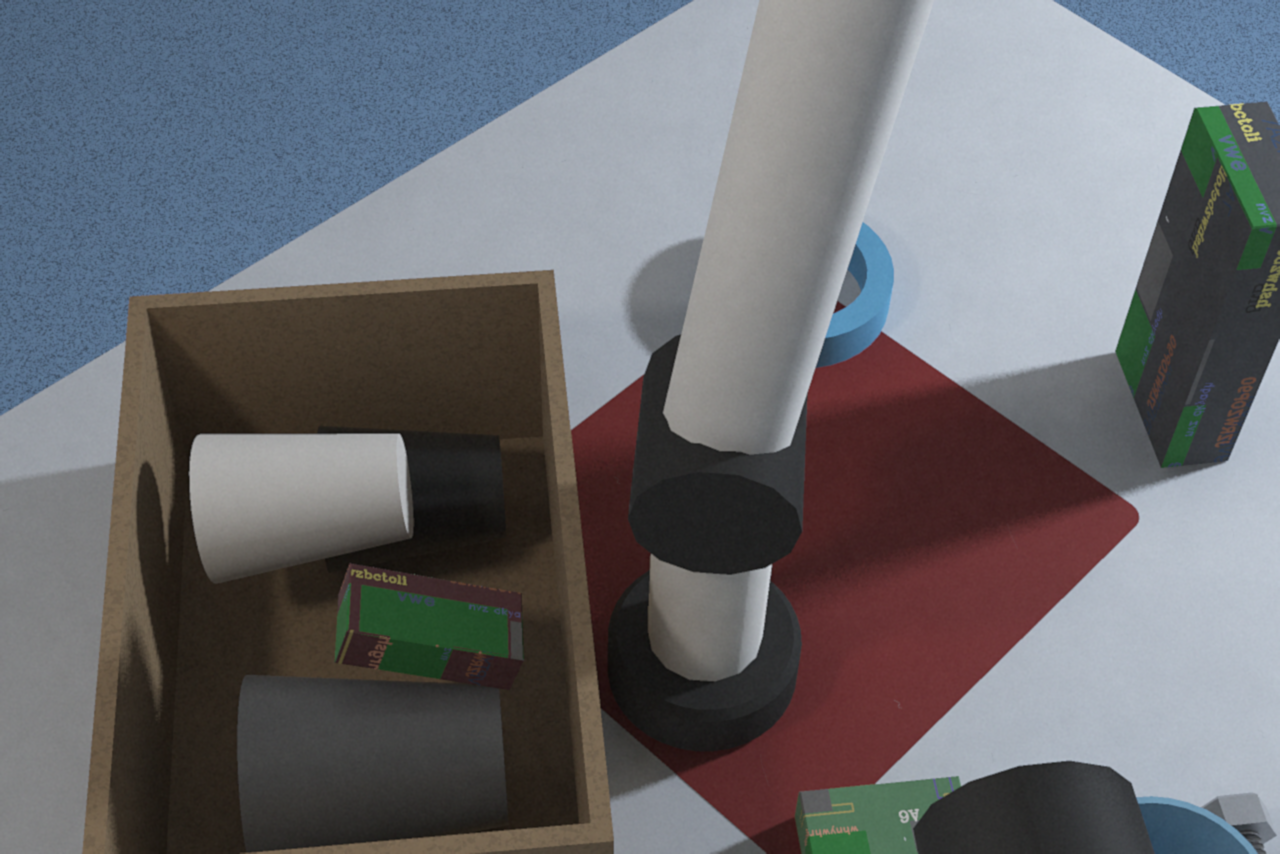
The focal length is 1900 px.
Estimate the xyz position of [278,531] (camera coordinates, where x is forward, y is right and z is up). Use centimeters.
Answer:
(83.1, -15.8, -4.6)

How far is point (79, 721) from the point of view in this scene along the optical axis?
0.887 m

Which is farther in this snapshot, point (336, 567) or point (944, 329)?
point (944, 329)

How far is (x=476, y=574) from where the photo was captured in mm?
939

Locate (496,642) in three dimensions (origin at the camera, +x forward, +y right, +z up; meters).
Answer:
(0.810, -0.061, -0.092)

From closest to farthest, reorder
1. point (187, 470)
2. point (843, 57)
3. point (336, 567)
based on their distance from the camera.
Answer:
point (843, 57)
point (336, 567)
point (187, 470)

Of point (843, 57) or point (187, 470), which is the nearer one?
point (843, 57)

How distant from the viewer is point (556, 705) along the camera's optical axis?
2.932ft

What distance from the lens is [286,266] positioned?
1.072 meters

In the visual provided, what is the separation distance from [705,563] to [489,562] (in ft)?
0.651

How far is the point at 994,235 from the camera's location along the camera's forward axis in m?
1.098

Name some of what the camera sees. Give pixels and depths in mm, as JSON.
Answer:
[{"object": "box", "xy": [1208, 288], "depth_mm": 909}]

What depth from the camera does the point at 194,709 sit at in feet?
2.916

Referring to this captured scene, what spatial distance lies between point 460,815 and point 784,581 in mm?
223

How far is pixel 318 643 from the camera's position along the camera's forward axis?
0.913m

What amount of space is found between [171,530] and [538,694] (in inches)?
7.65

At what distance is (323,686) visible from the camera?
0.811 m

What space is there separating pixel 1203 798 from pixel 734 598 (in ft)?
0.805
